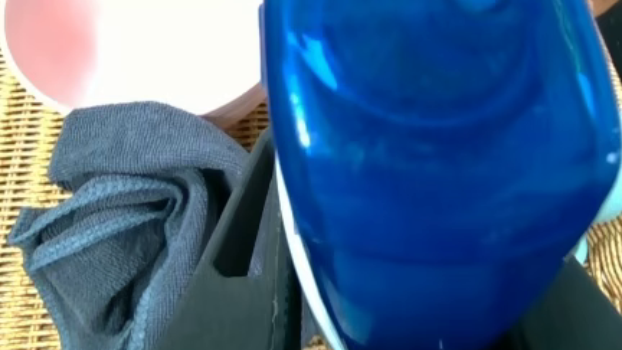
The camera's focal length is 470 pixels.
- Depth-wise, the blue-capped bottle seen at (441, 104) or the surface at (75, 199): which comes first?
- the blue-capped bottle seen at (441, 104)
- In terms of depth, which comes first from the camera: the surface at (48, 306) or the surface at (196, 36)?
- the surface at (48, 306)
- depth from camera for the surface at (105, 231)
- 18 cm
